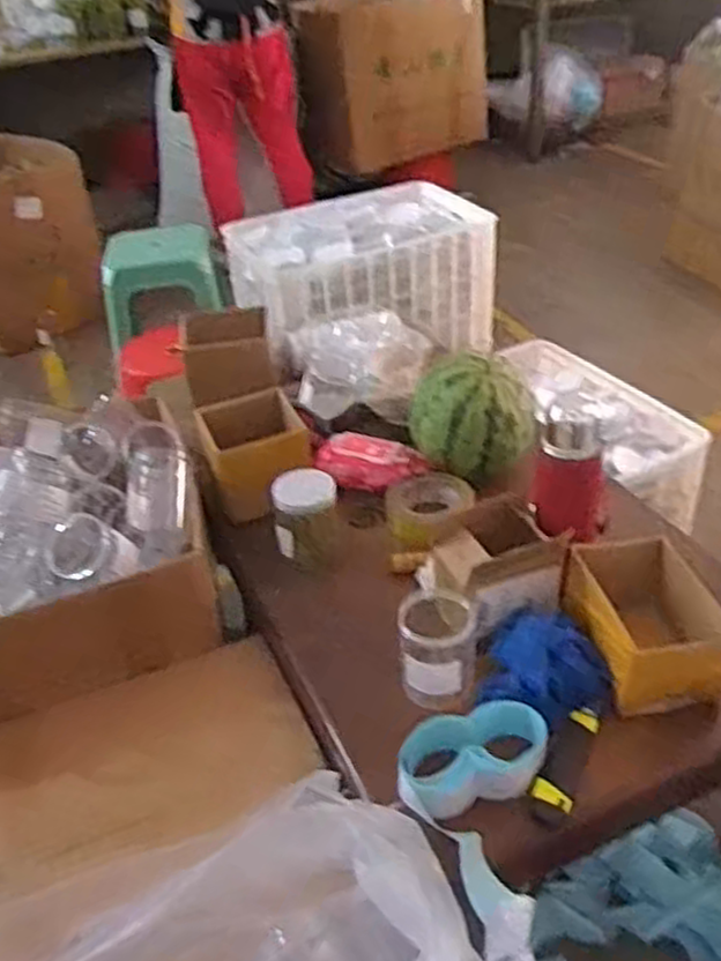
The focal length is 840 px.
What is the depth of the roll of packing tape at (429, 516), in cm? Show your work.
Edges: (384, 502), (475, 502)
Real size ≈ 13.5 cm
Apparent size = 475 - 384 = 91 px
Depth = focal length * real size / apparent size = 840 * 13.5 / 91 = 124.6 cm
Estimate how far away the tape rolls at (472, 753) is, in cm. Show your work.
Edges: (396, 782), (549, 733)
Real size ≈ 17.0 cm
Apparent size = sqrt((549 - 396)^2 + (782 - 733)^2) = 161 px
Depth = focal length * real size / apparent size = 840 * 17.0 / 161 = 88.7 cm
